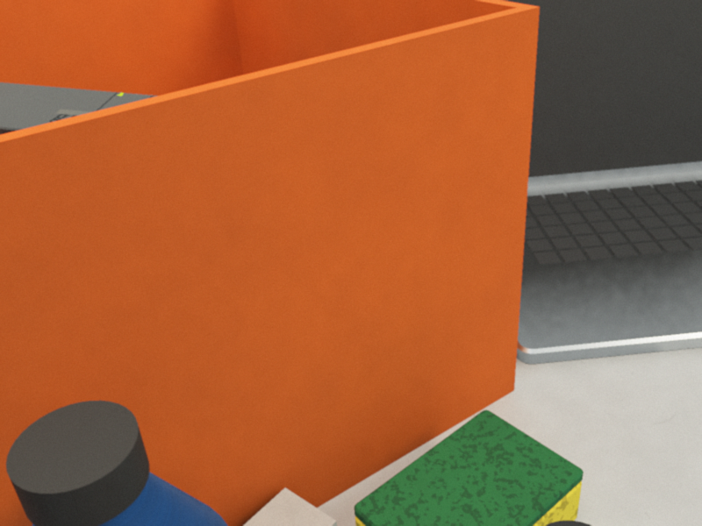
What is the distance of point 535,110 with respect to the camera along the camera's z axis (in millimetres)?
613

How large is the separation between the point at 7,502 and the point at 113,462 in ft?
0.41

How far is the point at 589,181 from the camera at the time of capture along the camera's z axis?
0.64m

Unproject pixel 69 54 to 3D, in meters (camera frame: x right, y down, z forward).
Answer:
(-0.191, -0.142, 0.487)

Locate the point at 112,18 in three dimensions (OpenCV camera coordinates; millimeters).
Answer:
(-164, -169, 494)

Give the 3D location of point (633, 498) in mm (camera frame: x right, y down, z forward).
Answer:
(139, 116, 353)

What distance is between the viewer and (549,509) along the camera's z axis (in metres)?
0.32

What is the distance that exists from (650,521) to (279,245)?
0.731ft

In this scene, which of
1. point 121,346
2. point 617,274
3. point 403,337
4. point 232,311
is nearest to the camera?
point 121,346

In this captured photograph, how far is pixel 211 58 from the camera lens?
546 mm

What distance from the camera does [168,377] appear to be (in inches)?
10.88

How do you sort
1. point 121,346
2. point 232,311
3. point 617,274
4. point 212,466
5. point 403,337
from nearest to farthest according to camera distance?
1. point 121,346
2. point 232,311
3. point 212,466
4. point 403,337
5. point 617,274

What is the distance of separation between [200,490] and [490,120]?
0.21m

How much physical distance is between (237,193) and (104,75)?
297mm

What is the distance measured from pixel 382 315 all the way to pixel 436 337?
0.144 feet

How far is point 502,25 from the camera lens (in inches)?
12.02

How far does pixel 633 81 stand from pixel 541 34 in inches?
3.57

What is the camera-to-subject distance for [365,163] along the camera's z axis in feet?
0.96

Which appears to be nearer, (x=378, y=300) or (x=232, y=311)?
(x=232, y=311)

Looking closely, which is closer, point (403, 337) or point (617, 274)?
point (403, 337)

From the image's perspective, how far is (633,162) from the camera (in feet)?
2.08

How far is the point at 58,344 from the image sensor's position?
244 millimetres
